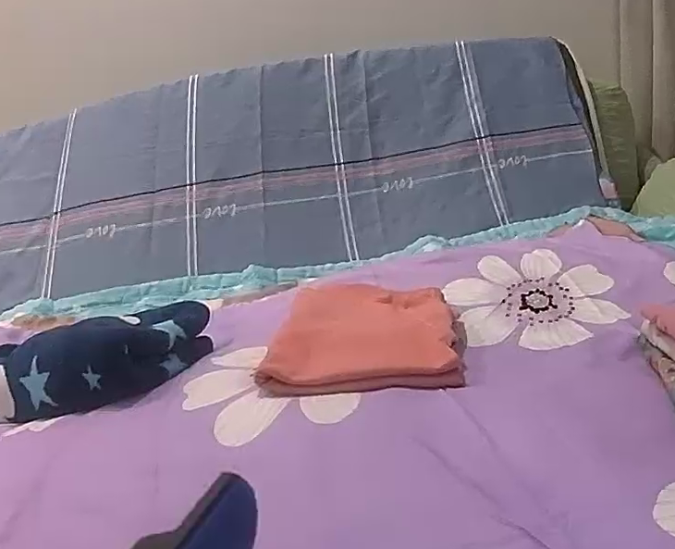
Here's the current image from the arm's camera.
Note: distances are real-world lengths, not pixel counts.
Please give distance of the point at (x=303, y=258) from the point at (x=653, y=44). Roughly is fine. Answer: around 1078 mm
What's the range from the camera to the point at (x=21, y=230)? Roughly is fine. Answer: around 1073 mm
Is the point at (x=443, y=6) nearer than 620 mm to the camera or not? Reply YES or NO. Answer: NO
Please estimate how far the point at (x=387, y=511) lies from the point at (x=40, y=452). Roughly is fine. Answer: around 344 mm
